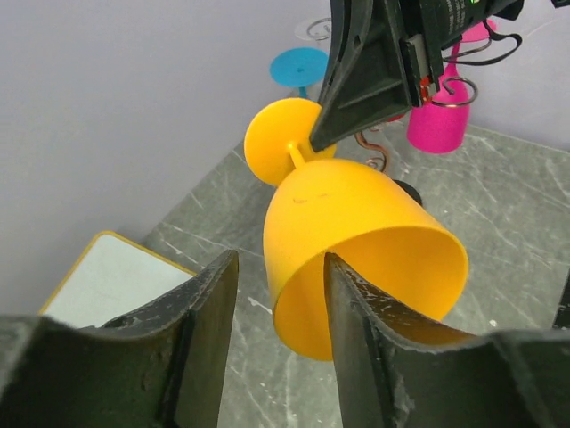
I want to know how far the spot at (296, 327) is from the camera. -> The spot at (296, 327) has a depth from the camera of 0.164 m.
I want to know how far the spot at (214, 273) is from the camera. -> The spot at (214, 273) has a depth from the camera of 0.120 m.
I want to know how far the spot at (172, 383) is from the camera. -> The spot at (172, 383) has a depth from the camera of 0.074 m.
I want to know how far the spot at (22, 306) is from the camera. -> The spot at (22, 306) has a depth from the camera of 0.569 m.
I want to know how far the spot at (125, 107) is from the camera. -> The spot at (125, 107) has a depth from the camera of 0.572 m.
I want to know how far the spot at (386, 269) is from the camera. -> The spot at (386, 269) has a depth from the camera of 0.191 m.
